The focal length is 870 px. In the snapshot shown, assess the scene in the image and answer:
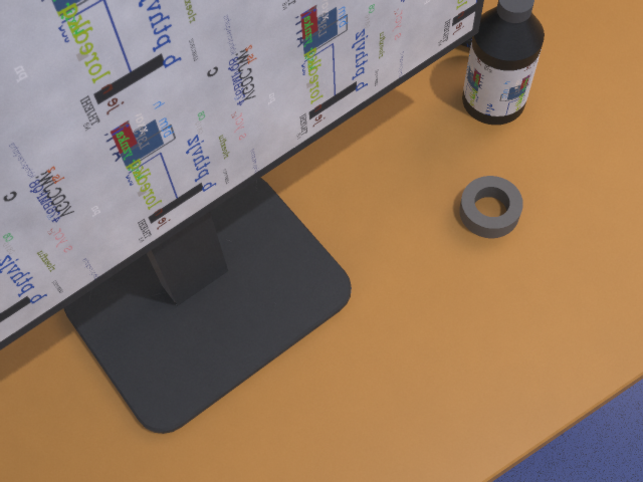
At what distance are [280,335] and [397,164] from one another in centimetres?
20.9

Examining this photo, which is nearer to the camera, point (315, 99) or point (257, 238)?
point (315, 99)

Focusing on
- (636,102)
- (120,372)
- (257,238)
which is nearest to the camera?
(120,372)

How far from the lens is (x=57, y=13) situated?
0.434m

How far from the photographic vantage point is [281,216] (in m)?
0.811

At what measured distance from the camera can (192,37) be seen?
51.1 centimetres

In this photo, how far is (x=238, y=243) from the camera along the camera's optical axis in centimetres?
80.0

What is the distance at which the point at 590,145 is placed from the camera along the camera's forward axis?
2.774ft

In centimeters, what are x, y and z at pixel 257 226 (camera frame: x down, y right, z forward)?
(-1.3, -5.9, 80.7)

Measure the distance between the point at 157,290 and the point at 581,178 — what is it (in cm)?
40.9

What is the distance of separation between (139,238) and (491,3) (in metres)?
0.501

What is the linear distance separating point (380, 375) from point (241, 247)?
0.172 meters

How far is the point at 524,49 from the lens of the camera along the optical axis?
76.9cm

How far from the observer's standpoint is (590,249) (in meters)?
0.794

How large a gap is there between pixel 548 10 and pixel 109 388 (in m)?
0.587

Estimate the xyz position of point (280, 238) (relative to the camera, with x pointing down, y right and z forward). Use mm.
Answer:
(-2, -37, 800)

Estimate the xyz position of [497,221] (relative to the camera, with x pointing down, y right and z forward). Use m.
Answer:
(-0.018, 0.159, 0.790)

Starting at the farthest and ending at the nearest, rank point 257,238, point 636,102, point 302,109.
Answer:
point 636,102, point 257,238, point 302,109

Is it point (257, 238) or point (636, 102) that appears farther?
point (636, 102)

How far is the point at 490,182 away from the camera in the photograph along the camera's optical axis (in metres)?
0.809

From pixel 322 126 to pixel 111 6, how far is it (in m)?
0.257

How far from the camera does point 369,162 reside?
2.777 ft
